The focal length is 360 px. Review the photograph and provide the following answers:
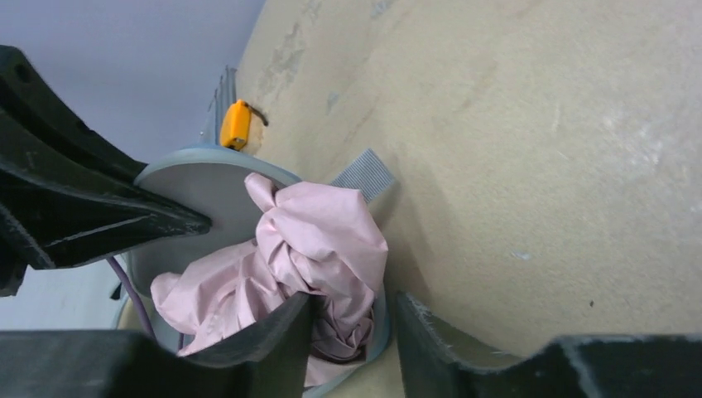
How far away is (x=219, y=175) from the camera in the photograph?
18.2 cm

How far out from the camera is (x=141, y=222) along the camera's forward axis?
195mm

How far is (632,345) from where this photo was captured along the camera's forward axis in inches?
1.28

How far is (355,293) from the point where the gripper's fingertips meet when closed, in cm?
1.1

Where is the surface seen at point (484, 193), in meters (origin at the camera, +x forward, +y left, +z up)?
(0.142, -0.050, 0.004)

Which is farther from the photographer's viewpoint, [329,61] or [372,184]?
[329,61]

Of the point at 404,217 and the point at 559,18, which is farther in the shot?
the point at 404,217

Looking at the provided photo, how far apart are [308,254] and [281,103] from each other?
0.880 feet

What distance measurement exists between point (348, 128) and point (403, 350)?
16.1cm

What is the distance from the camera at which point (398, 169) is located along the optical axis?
0.19m

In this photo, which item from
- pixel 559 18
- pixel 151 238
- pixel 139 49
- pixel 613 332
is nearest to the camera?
pixel 613 332

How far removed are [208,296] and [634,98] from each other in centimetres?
21.7

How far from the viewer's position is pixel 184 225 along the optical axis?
0.20 meters

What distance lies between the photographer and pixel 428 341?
0.08 m

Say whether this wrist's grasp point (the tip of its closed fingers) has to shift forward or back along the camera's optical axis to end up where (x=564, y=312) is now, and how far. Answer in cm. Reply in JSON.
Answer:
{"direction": "back", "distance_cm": 3.7}

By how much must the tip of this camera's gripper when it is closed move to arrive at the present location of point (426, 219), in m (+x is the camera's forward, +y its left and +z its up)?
(0.019, -0.034, 0.029)

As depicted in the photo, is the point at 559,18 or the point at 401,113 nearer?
the point at 559,18

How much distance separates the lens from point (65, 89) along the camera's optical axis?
55.6 centimetres

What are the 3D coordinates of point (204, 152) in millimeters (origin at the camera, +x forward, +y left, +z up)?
(169, 72, 24)

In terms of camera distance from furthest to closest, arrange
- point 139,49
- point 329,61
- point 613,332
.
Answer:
point 139,49 > point 329,61 > point 613,332

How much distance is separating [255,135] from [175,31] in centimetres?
26.4

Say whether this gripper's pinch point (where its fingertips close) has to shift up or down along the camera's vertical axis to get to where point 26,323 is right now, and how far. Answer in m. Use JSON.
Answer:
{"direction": "down", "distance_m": 0.688}

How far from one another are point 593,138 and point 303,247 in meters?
0.10

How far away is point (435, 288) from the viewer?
0.500 feet

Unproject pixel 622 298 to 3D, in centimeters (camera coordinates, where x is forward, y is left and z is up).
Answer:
(9.8, -7.3, -2.6)

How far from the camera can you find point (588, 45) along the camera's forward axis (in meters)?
0.12

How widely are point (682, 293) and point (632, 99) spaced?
0.184ft
